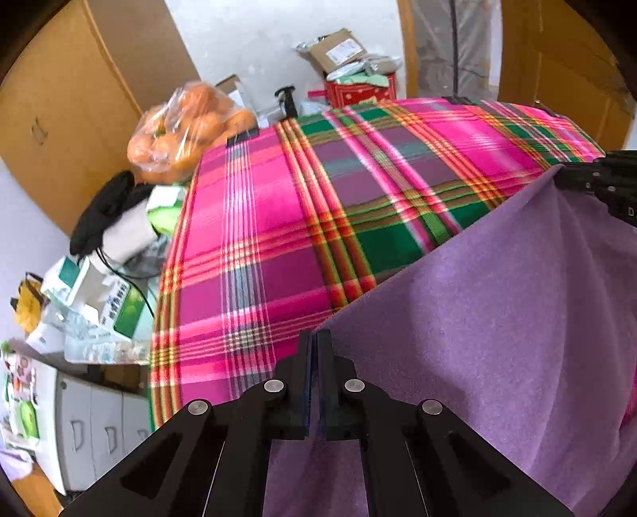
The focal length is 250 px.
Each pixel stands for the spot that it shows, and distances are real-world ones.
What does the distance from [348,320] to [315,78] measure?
3.936ft

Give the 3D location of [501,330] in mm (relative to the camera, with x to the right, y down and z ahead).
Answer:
(103, 32, 106)

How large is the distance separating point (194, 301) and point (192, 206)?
12.3 cm

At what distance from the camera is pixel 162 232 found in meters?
0.41

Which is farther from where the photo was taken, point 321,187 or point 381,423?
point 321,187

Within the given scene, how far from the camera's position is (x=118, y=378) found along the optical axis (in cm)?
72.9

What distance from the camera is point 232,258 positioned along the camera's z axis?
0.597 feet

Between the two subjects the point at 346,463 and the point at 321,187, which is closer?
the point at 346,463

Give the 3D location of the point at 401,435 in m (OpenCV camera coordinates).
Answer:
(0.024, 0.045, 0.055)

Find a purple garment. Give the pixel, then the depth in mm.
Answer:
[498, 338], 104 mm

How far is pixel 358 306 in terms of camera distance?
5.07 inches

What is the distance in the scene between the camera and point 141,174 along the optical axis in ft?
1.45

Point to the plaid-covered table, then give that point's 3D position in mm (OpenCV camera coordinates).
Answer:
[259,247], at (-43, -20, 182)

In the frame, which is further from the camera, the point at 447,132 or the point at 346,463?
the point at 447,132

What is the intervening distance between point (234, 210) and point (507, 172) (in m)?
0.27

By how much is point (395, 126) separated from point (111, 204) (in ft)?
1.76

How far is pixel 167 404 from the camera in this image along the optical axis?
13.0 cm

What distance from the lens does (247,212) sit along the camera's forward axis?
20.6 cm

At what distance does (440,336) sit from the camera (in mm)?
115
